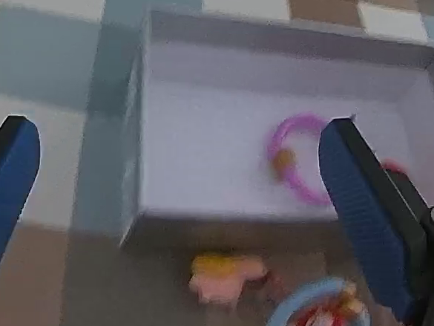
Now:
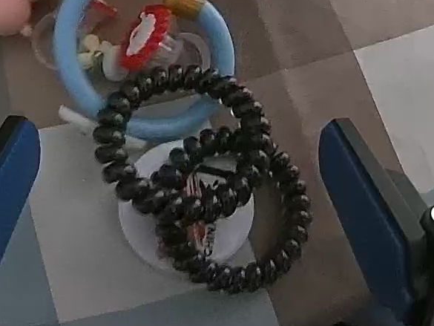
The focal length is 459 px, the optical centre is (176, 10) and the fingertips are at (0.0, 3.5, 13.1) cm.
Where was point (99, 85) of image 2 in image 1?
out of view
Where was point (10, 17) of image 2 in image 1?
[229, 295]
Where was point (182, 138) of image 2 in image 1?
out of view
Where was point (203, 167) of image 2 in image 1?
out of view
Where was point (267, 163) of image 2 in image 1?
out of view
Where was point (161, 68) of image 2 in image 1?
out of view
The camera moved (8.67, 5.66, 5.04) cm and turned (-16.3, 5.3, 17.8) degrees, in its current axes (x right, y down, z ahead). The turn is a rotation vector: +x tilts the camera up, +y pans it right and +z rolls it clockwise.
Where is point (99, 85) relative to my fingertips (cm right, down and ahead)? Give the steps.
Match in image 1: out of view, so can't triangulate
Estimated depth ~ 14.8 cm
Right of the camera = (x - centre x) * depth / focal length = (99 - 176) * 14.8 / 459 = -2.5 cm
Down from the camera = (y - centre y) * depth / focal length = (85 - 10) * 14.8 / 459 = 2.4 cm
From the fingertips = (right, down, depth) - fingertips = (-2.5, 2.4, 14.8) - (0.0, 3.5, 13.1) = (-2.5, -1.1, 1.7) cm
Between the fingers? no
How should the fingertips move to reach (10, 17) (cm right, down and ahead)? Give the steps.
Match in image 1: (229, 295)
Lens distortion: too large to triangulate
Estimated depth ~ 14.0 cm
Right of the camera ~ -5.3 cm
Down from the camera ~ 0.2 cm
From the fingertips = (right, down, depth) - fingertips = (-5.3, 0.2, 14.0) - (0.0, 3.5, 13.1) = (-5.3, -3.3, 0.9) cm
Between the fingers? no
